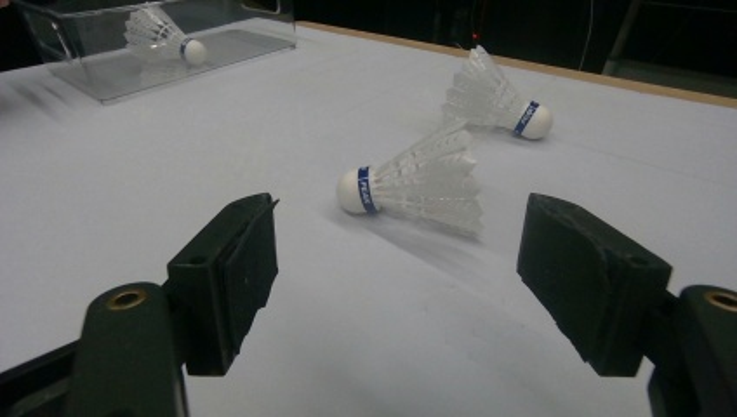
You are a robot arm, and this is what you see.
Q1. From this vantage point, how far off is the tray at pixel (x=174, y=73)?
A1. 39.3 cm

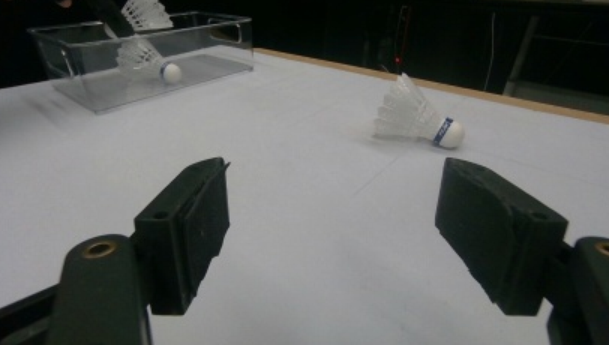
Q2. From this vantage point, how far off is the held shuttlecock at pixel (x=146, y=9)?
A2. 42.9 cm

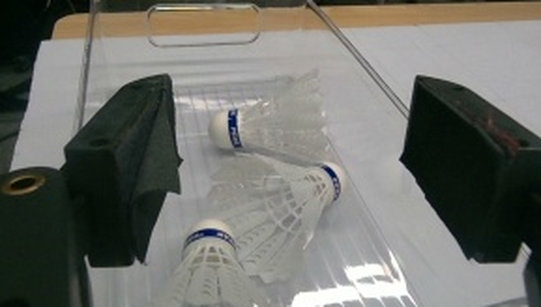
Q3. From this vantage point, how far off is the surface at (x=341, y=219)?
A3. 25.1 cm

